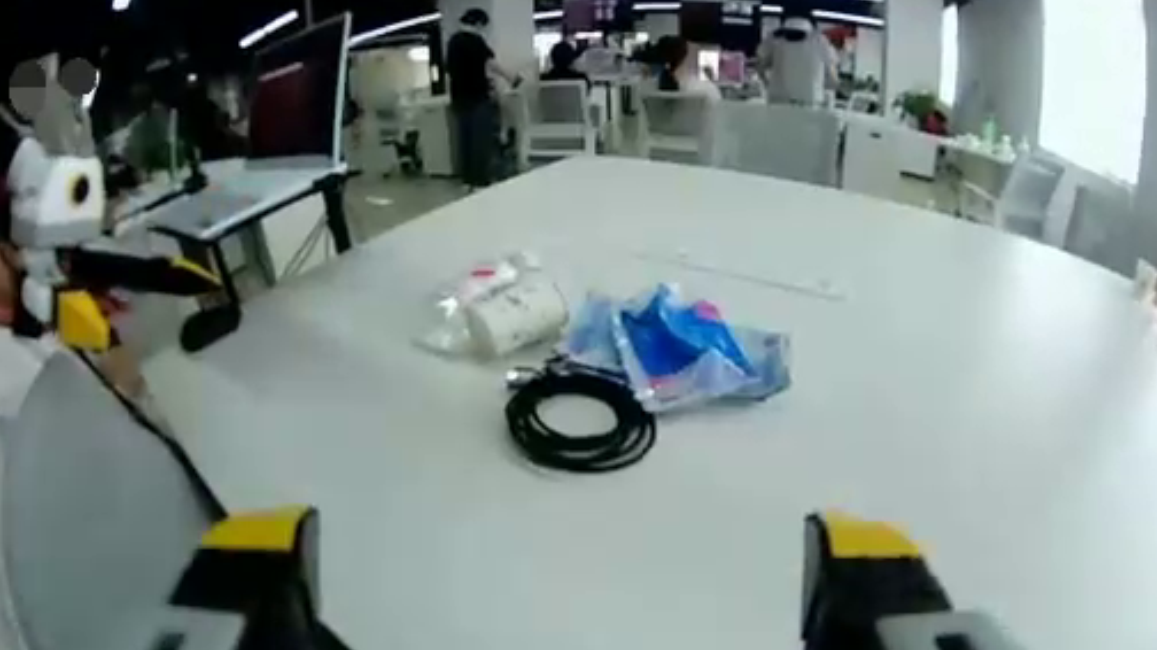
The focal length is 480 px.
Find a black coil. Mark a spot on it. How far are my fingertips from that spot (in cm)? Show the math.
Where the fingertips would meet: at (593, 503), depth ≈ 12.8 cm
Black coil: at (607, 451), depth ≈ 34.2 cm
Ahead = object depth − fingertip depth = 34.2 − 12.8 = 21.4 cm
Right of the fingertips ≈ 2.9 cm
Down from the fingertips ≈ 5.1 cm
Straight-line distance = √(ahead² + right² + down²) = √(21.4² + 2.9² + 5.1²) = 22.2 cm
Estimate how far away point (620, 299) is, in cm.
55.6
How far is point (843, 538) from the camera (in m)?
0.081
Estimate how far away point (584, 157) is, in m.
1.286
